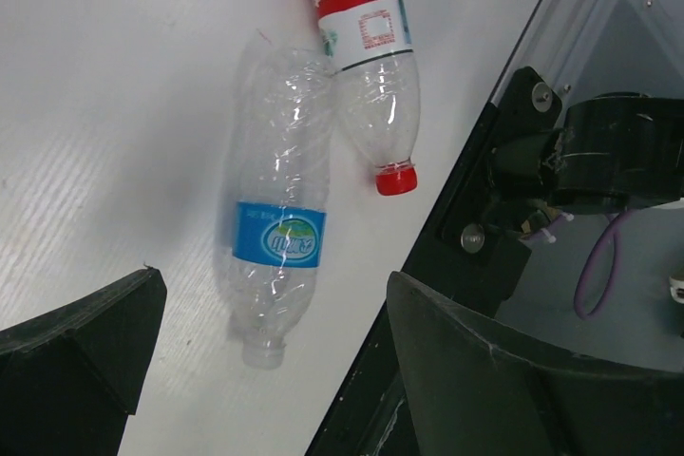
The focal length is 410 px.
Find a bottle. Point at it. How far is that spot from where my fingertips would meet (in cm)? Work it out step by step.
Where the fingertips would meet: at (273, 278), depth ≈ 14.9 cm
Bottle: at (363, 24), depth ≈ 27.8 cm
Forward = object depth - fingertip depth = 27.8 - 14.9 = 12.9 cm
Right of the fingertips ≈ 5.7 cm
Down from the fingertips ≈ -15.8 cm
Distance = sqrt(forward^2 + right^2 + down^2) = sqrt(12.9^2 + 5.7^2 + (-15.8)^2) = 21.2 cm
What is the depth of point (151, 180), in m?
0.29
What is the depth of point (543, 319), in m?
0.47
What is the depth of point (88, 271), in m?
0.28
